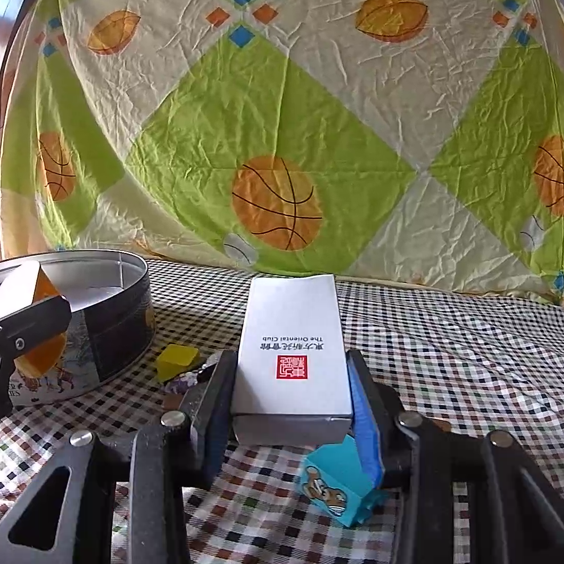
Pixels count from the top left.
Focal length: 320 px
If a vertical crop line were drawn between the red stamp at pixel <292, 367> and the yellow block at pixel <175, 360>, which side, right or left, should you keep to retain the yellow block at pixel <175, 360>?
left
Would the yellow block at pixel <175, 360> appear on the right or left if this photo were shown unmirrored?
left
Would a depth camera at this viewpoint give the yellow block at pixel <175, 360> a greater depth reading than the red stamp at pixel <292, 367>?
yes
